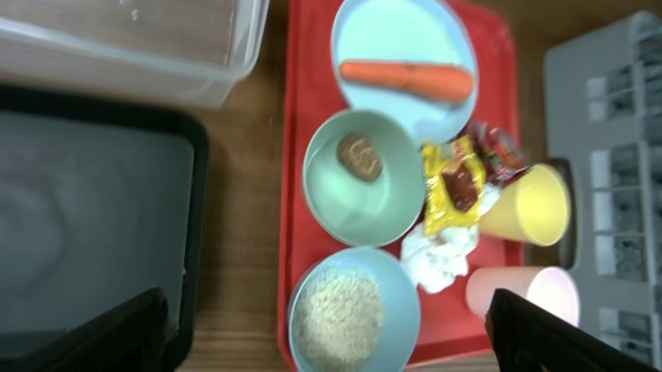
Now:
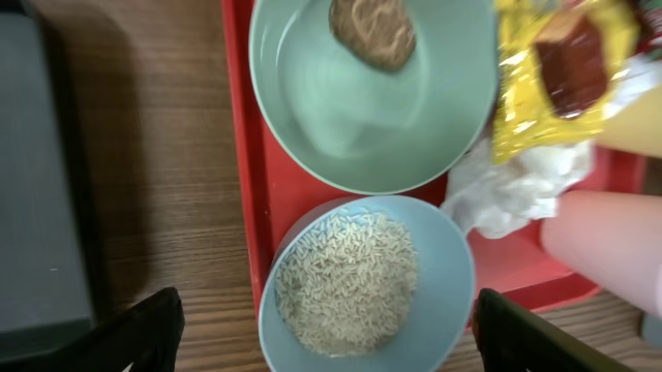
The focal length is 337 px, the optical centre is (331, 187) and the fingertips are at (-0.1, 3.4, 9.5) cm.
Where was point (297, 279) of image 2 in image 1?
[305, 309]
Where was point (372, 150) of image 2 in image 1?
[356, 226]
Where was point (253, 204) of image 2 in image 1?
[286, 253]
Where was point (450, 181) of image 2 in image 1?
[402, 249]
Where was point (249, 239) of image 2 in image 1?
[280, 278]
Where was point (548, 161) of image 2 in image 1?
[455, 236]
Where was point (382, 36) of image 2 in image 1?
[365, 163]
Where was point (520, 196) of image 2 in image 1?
[443, 257]
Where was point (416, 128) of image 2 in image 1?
[381, 215]
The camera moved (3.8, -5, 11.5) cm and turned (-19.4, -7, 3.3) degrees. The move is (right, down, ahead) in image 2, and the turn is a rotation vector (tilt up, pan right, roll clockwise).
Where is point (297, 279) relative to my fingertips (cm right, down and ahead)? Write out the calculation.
In image 1: (305, 309)
Lens distortion: small
Without the rotation = (305, 309) rotated by (19.4, 7, -3.3) degrees = (350, 190)
Shift in y = 190 - 279 = -89 px
Pixels from centre = 190 - 187 = 3 px
Depth = (focal length * move down - pixels from centre * move ahead) / shift = (337 * (-5) - 3 * 11.5) / (-89) = (-1685 - 34.5) / (-89) = -1719.5 / (-89) = 19.3 cm
Right of the camera = (x - centre x) * depth / focal length = (297 - 331) * 19.3 / 337 = -1.9 cm
Down from the camera = (y - centre y) * depth / focal length = (279 - 187) * 19.3 / 337 = 5.3 cm
Offset = (right, down, depth) - fingertips = (-1.9, 5.3, 19.3) - (-0.1, 3.4, 9.5) = (-1.8, 1.9, 9.8) cm
If I closed now, would that point be between the fingertips? no
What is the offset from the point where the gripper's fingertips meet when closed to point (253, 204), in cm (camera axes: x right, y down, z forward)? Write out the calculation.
In image 1: (286, 253)
Lens distortion: small
Without the rotation = (286, 253) rotated by (19.4, 7, -3.3) degrees = (329, 139)
Shift in x = 329 - 253 = 76 px
Pixels from centre = 329 - 331 = -2 px
Depth = (focal length * move right - pixels from centre * move ahead) / shift = (337 * 3.8 - (-2) * 11.5) / 76 = (1280.6 - (-23)) / 76 = 1303.6 / 76 = 17.2 cm
Right of the camera = (x - centre x) * depth / focal length = (253 - 331) * 17.2 / 337 = -4.0 cm
Down from the camera = (y - centre y) * depth / focal length = (204 - 187) * 17.2 / 337 = 0.9 cm
Offset = (right, down, depth) - fingertips = (-4.0, 0.9, 17.2) - (-0.1, 3.4, 9.5) = (-3.9, -2.5, 7.7) cm
If I closed now, would that point be between the fingertips? no
